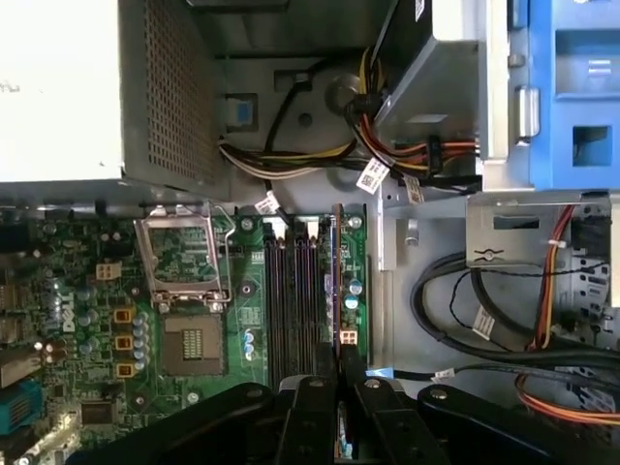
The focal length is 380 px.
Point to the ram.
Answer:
(337, 280)

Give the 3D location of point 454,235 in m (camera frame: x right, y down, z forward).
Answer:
(0.103, -0.001, 0.272)

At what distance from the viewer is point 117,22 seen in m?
0.111

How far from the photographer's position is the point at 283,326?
25.4cm

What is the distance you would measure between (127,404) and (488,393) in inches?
10.08

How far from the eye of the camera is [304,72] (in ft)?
0.855

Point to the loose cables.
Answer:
[484,319]

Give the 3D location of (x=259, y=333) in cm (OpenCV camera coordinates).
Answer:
(-3.5, 6.6, 26.0)

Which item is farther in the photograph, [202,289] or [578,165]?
[202,289]

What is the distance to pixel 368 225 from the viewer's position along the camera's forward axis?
267mm

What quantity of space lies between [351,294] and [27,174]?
0.619ft

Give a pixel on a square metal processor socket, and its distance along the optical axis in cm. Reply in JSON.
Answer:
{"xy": [188, 343], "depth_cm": 25.9}

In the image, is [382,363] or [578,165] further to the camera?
[382,363]

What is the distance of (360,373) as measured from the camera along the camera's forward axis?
127mm

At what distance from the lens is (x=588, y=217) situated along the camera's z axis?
22.3 centimetres

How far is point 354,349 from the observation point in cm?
15.2

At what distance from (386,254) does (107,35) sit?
201 mm

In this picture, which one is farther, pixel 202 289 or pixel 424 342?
pixel 424 342

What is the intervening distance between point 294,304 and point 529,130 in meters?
0.179

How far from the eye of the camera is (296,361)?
25.6 centimetres
